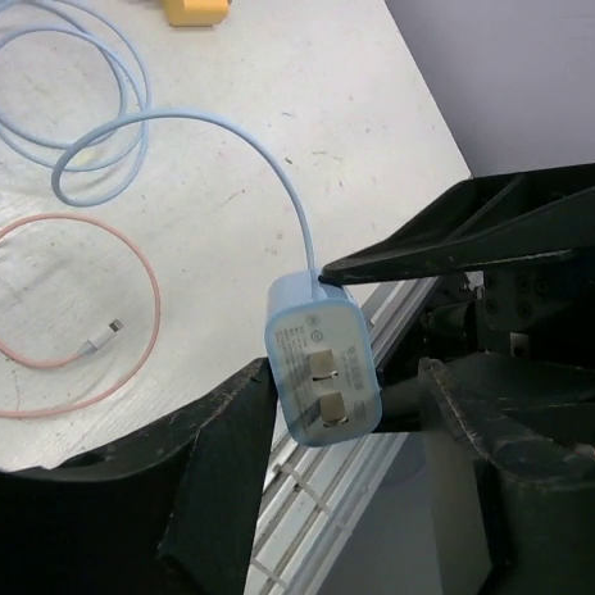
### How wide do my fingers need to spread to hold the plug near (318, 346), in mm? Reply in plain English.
From the image, the width of the plug near (318, 346) is estimated at 28 millimeters.

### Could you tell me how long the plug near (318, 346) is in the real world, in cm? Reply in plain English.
Measured along its longest side, the plug near (318, 346) is about 5.1 centimeters.

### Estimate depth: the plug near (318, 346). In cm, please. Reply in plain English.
The plug near (318, 346) has a depth from the camera of 13.7 centimeters.

